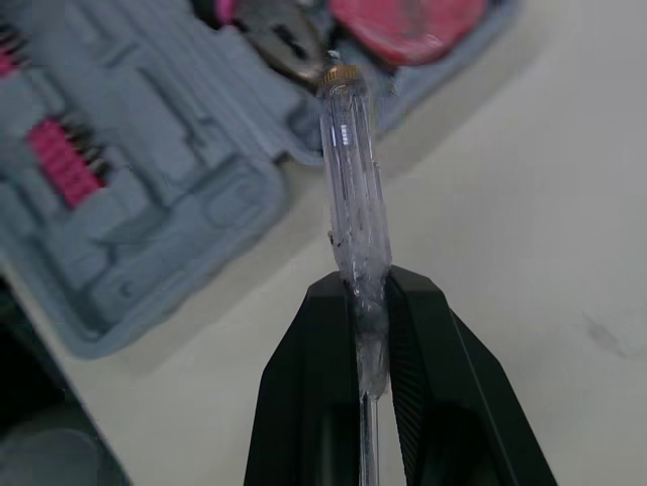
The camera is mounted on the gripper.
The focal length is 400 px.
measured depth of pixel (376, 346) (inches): 3
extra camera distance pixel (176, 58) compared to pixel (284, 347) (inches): 5
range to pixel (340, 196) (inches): 4
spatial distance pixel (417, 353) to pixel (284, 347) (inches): 1
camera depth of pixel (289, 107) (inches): 7
